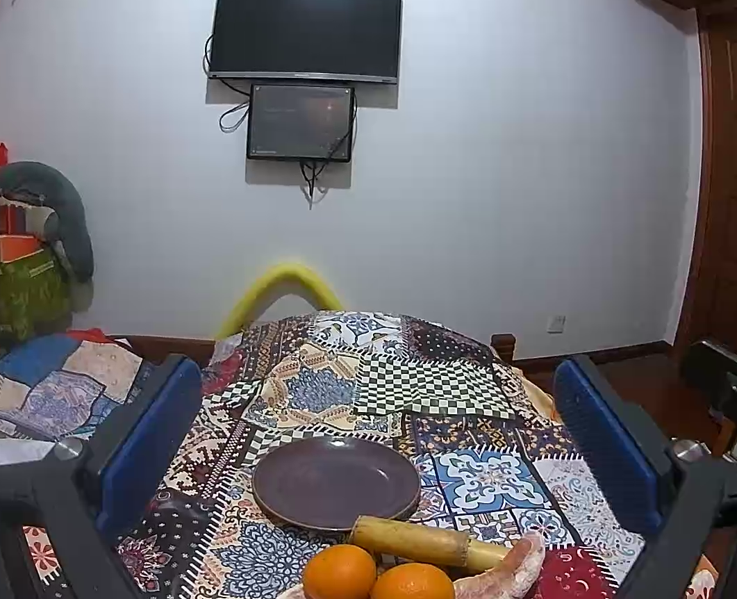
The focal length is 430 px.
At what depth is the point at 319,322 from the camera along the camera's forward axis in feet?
2.995

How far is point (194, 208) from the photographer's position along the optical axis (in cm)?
157.5

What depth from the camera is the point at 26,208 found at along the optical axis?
4.207 feet

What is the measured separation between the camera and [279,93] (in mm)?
1419

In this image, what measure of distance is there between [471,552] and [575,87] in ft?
6.307

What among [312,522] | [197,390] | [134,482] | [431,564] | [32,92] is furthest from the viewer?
[32,92]

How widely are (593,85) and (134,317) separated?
92.01 inches

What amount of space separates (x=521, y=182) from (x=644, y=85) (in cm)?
92.4

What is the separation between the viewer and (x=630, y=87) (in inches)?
64.06

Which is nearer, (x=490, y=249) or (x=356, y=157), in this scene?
(x=356, y=157)

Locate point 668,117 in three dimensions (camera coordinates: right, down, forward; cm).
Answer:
(159.6, -89.8, 169.8)

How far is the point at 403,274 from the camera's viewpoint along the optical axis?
1775 mm

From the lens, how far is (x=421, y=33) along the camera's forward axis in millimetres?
1468

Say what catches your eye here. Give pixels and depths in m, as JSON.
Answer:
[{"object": "empty purple plate", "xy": [335, 480], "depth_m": 0.497}, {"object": "patchwork-covered bench", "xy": [448, 393], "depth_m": 0.738}, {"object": "yellowish cane-like stalk", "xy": [427, 542], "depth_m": 0.334}]

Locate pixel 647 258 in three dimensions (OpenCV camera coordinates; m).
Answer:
(1.492, -0.171, 1.935)

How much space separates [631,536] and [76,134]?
6.797ft

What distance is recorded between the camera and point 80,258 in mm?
1463

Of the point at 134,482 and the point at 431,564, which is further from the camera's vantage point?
the point at 431,564
